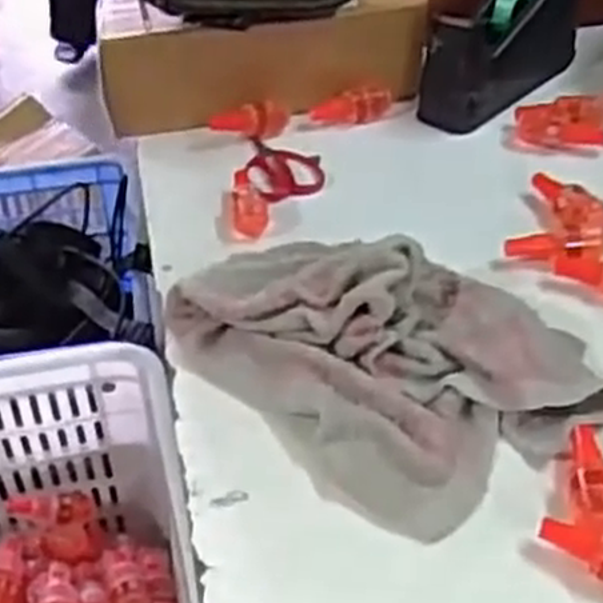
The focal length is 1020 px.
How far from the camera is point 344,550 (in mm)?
607

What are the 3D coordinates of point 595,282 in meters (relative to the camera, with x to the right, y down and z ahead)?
(0.220, -0.014, 0.784)

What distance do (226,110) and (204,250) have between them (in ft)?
0.612

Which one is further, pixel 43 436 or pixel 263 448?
pixel 43 436

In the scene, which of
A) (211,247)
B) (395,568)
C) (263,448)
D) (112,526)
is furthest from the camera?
(112,526)

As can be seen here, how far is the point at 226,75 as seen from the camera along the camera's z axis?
96.8 centimetres

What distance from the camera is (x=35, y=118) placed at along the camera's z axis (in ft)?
6.392

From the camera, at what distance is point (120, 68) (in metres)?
0.939

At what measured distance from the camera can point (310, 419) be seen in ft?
2.174

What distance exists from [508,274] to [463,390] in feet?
0.507

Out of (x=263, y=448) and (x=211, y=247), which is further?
(x=211, y=247)

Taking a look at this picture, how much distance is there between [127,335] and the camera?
100.2 centimetres

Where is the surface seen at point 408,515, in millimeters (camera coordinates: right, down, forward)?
(66, 132, 623)

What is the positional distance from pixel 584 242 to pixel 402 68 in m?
0.278

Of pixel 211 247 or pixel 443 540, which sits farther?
pixel 211 247

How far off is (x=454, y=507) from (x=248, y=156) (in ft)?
1.503

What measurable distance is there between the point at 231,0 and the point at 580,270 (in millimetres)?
378

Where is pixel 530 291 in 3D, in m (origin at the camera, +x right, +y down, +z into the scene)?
(0.175, -0.007, 0.798)

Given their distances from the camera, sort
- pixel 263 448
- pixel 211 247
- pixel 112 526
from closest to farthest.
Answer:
pixel 263 448 < pixel 211 247 < pixel 112 526

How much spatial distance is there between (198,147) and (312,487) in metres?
0.444

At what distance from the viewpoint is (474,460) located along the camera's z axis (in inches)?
25.91

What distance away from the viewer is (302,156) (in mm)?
941

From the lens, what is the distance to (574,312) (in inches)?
30.58
